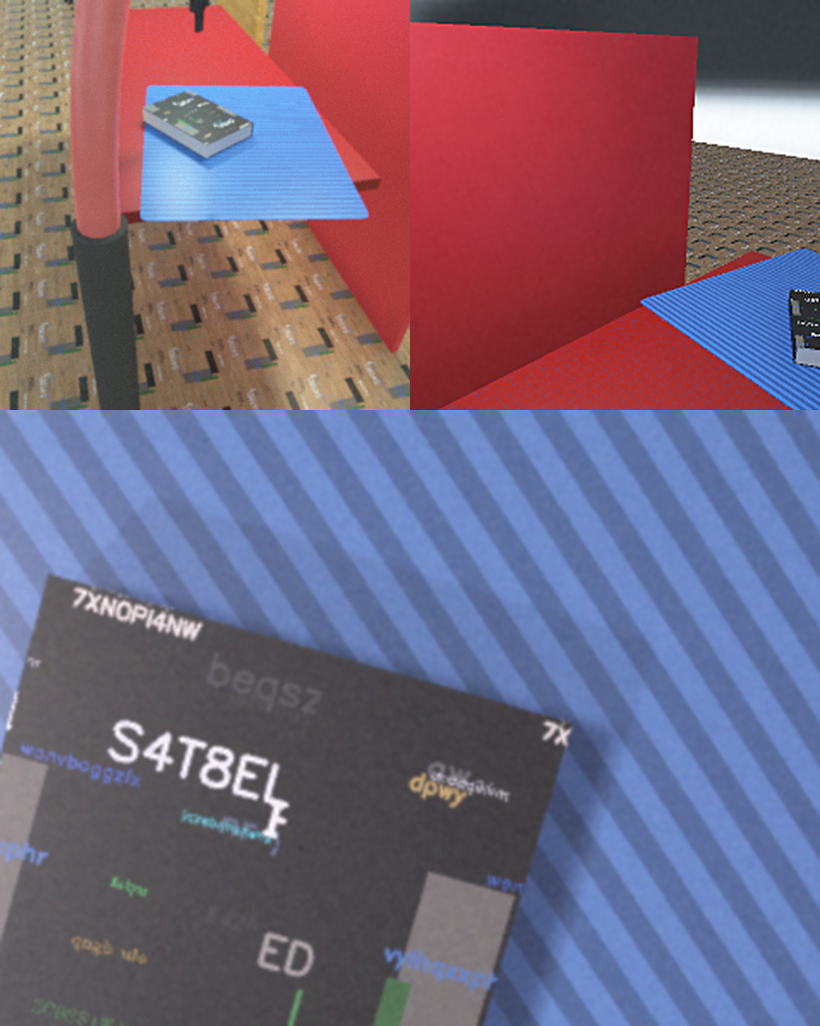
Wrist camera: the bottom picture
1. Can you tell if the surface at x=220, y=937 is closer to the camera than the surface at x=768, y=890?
yes
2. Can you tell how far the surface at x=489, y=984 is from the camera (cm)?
33.1
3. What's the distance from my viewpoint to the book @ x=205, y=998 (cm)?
32.3
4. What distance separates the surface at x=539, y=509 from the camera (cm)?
36.6
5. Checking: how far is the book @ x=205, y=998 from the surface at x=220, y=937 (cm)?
1.6
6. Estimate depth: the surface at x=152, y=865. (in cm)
32.1
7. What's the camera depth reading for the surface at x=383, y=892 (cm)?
32.8
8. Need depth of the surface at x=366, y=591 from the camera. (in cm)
36.1
